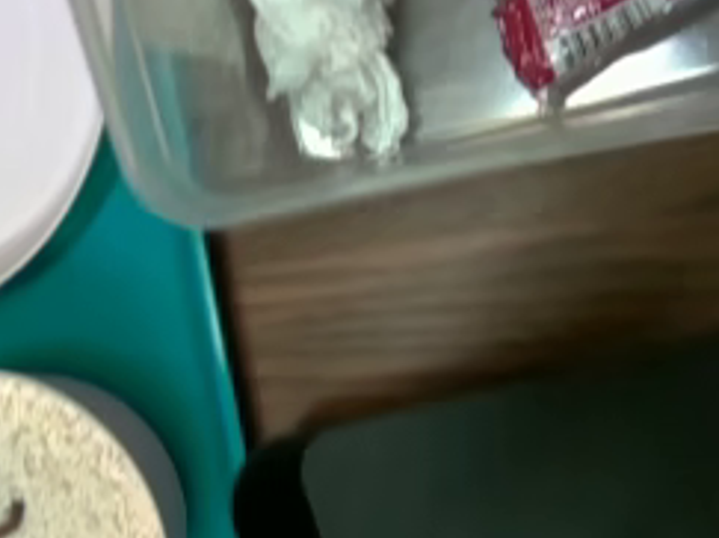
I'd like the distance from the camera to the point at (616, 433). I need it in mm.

293

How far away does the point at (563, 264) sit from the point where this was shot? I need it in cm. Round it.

30

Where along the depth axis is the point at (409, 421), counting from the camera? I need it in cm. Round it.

31

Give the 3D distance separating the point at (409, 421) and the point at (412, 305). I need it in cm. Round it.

4

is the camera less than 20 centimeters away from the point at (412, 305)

Nope

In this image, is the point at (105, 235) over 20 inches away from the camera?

Nope

